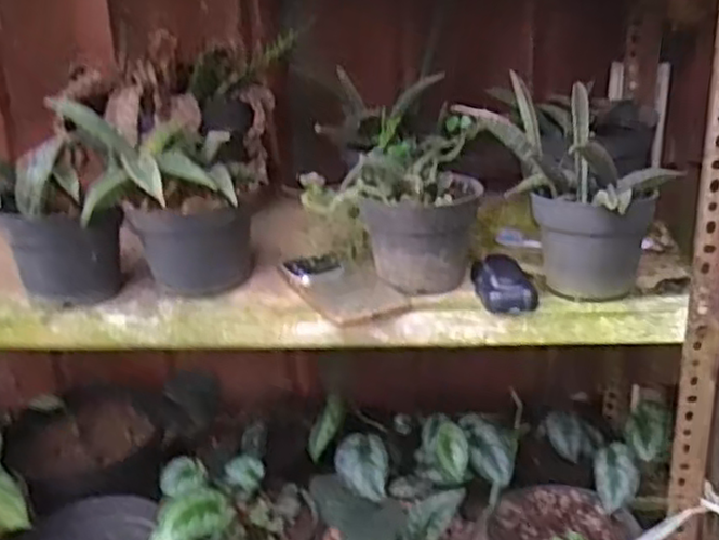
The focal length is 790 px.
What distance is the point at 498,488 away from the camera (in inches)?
38.07

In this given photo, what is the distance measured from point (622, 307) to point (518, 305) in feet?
0.32

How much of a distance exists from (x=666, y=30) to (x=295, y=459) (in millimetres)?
791

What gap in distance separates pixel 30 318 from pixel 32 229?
9.1 cm

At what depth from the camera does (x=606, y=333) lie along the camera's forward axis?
725 mm

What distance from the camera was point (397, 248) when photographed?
30.20 inches

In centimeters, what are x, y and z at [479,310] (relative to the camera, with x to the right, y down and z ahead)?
(11.4, 3.8, 74.1)

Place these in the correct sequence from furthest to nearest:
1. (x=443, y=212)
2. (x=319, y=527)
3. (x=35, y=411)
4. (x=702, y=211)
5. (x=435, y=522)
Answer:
(x=35, y=411) → (x=319, y=527) → (x=435, y=522) → (x=443, y=212) → (x=702, y=211)

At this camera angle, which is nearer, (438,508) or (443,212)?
(443,212)

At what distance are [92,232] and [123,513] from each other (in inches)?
16.12

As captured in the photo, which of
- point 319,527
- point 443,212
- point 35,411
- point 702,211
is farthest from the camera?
point 35,411

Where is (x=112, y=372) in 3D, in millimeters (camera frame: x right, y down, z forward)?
(-372, 157, 1245)

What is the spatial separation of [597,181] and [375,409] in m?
0.53

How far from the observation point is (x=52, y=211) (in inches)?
30.35

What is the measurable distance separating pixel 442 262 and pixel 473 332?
75mm

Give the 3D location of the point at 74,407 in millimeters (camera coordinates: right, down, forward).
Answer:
(-421, 204, 1220)

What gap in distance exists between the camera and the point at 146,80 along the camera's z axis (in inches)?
35.58

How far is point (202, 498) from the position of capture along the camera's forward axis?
2.925 feet

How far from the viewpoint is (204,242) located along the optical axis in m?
0.79

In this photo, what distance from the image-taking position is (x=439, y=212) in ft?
2.45

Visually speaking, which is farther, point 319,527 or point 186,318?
point 319,527

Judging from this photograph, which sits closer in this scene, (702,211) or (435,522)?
(702,211)

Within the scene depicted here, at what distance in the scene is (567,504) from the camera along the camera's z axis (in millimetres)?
977
